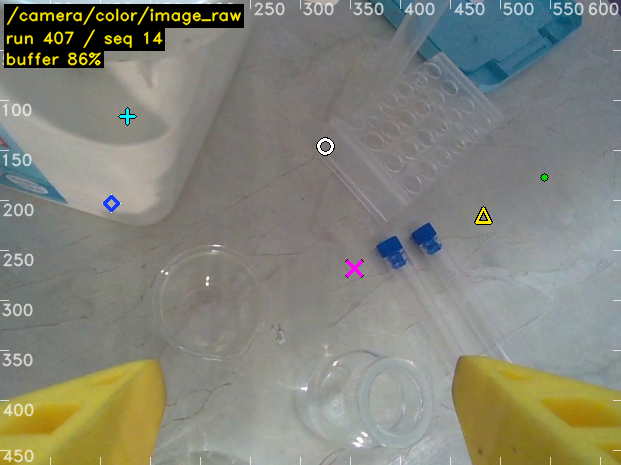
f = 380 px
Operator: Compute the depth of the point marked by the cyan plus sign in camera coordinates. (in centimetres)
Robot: I'd estimate 11.1 centimetres.
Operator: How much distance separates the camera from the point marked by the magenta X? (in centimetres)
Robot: Close to 25.4 centimetres.
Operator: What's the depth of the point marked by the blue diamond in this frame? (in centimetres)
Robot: That's 18.5 centimetres.
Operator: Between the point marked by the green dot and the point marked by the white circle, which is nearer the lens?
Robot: The point marked by the white circle.
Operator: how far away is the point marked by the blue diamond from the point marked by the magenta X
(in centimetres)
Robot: Roughly 15.0 centimetres in a straight line.
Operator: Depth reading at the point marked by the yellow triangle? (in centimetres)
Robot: The depth is 30.3 centimetres.
